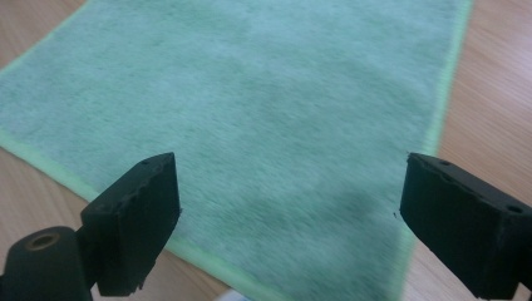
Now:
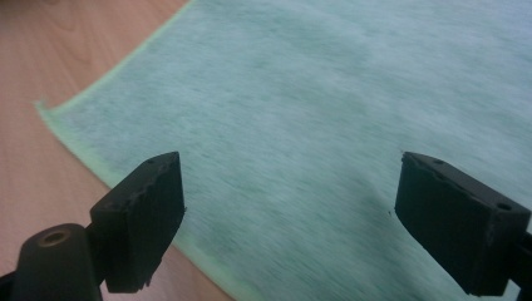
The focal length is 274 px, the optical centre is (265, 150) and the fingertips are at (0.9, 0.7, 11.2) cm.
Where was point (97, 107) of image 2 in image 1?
[4, 91]
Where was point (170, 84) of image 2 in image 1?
[75, 65]
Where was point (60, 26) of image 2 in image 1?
out of view
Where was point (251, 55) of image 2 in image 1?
[150, 36]
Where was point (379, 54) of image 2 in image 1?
[259, 26]
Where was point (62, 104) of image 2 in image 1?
out of view
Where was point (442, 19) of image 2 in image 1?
out of view
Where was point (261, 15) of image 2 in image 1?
[159, 2]
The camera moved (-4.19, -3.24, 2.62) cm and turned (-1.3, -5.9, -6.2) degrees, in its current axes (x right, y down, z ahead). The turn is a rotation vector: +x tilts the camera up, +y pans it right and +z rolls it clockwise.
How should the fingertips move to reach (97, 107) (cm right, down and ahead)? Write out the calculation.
Match in image 1: (4, 91)
Lens distortion: small
Corrected for the turn = (4, 91) rotated by (1.3, 5.9, 6.2) degrees = (59, 65)
Shift in y = 65 − 107 = -42 px
Pixels from centre = 65 − 150 = -85 px
Depth = (focal length × move down − pixels from centre × move ahead) ÷ shift = (274 × (-3.24) − (-85) × 2.62) ÷ (-42) = (-887.76 − (-222.7)) ÷ (-42) = -665.06 ÷ (-42) = 15.8 cm
Right of the camera = (x − centre x) × depth ÷ focal length = (97 − 265) × 15.8 ÷ 274 = -9.7 cm
Down from the camera = (y − centre y) × depth ÷ focal length = (107 − 150) × 15.8 ÷ 274 = -2.5 cm
From the fingertips = (right, down, depth) − fingertips = (-9.7, -2.5, 15.8) − (0.9, 0.7, 11.2) = (-10.6, -3.2, 4.6) cm
Between the fingers? no
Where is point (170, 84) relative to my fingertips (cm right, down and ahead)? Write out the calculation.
Match in image 1: (75, 65)
Lens distortion: small
Corrected for the turn = (75, 65) rotated by (1.3, 5.9, 6.2) degrees = (123, 46)
Shift in x = 123 − 170 = -47 px
Pixels from centre = 123 − 265 = -142 px
Depth = (focal length × move right − pixels from centre × move ahead) ÷ shift = (274 × (-4.19) − (-142) × 2.62) ÷ (-47) = (-1148.06 − (-372.04)) ÷ (-47) = -776.02 ÷ (-47) = 16.5 cm
Right of the camera = (x − centre x) × depth ÷ focal length = (170 − 265) × 16.5 ÷ 274 = -5.7 cm
Down from the camera = (y − centre y) × depth ÷ focal length = (84 − 150) × 16.5 ÷ 274 = -4.0 cm
From the fingertips = (right, down, depth) − fingertips = (-5.7, -4.0, 16.5) − (0.9, 0.7, 11.2) = (-6.6, -4.7, 5.3) cm
Between the fingers? no
